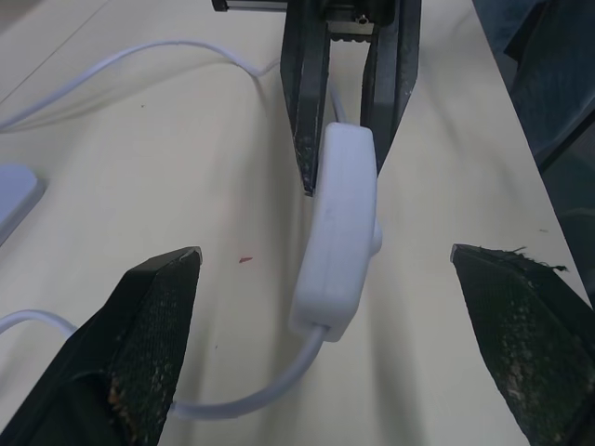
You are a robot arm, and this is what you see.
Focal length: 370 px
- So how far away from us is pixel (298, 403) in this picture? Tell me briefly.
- About 0.135 m from the camera.
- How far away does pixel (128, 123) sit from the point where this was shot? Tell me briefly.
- Depth: 0.236 m.
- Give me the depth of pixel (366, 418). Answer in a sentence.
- It's 0.132 m away.
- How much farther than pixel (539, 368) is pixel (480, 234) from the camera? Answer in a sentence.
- Pixel (480, 234) is 0.114 m farther back.
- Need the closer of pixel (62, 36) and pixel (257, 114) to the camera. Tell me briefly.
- Pixel (257, 114), by the look of it.
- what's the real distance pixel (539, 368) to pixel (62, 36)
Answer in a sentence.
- That's roughly 0.401 m.
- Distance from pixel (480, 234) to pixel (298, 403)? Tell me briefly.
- Around 0.118 m.
